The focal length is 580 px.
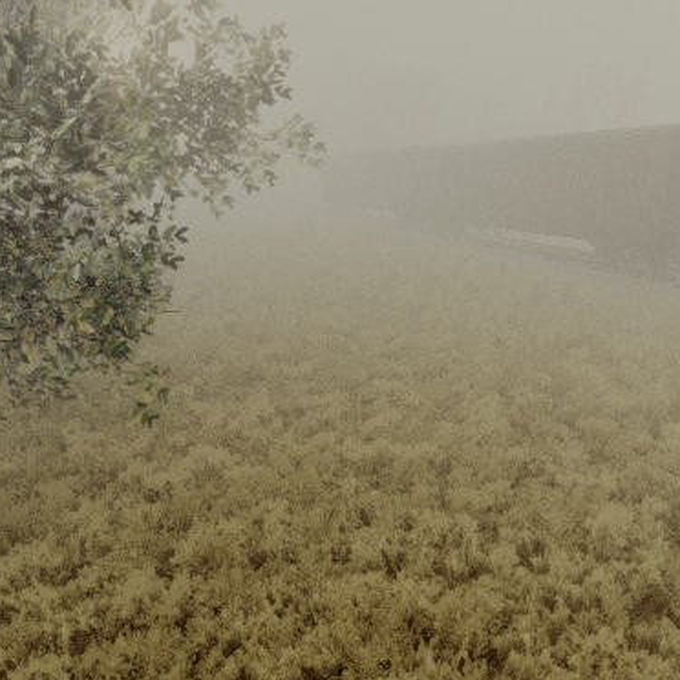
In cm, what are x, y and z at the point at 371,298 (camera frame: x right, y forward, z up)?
(118, 2015, 134)

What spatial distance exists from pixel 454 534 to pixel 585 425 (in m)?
3.43

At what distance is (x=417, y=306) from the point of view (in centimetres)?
1852

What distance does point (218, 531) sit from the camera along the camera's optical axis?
7.57 meters

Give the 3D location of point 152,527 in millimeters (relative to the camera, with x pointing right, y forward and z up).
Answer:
(-2515, 8226, -2593)

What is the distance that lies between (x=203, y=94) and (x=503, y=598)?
29.4 ft

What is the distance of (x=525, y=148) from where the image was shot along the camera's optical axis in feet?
81.3

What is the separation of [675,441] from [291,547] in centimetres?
598

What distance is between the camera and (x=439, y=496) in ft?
26.9

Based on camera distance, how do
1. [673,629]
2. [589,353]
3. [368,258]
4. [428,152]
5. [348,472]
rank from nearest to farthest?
[673,629]
[348,472]
[589,353]
[368,258]
[428,152]

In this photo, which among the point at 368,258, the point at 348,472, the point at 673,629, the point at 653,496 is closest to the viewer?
the point at 673,629

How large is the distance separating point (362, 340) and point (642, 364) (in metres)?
7.01

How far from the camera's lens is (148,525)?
7849mm

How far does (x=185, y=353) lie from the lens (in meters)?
15.0

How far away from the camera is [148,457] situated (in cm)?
1023

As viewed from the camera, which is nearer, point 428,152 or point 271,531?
point 271,531

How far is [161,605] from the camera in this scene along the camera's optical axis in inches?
243

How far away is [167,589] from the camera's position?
686 cm

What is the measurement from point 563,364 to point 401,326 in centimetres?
514

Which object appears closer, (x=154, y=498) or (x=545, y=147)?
(x=154, y=498)

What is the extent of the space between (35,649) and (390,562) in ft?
12.8

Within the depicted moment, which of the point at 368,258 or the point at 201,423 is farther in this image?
the point at 368,258

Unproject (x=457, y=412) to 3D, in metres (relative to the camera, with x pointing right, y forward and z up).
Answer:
(2.31, 11.08, -1.42)
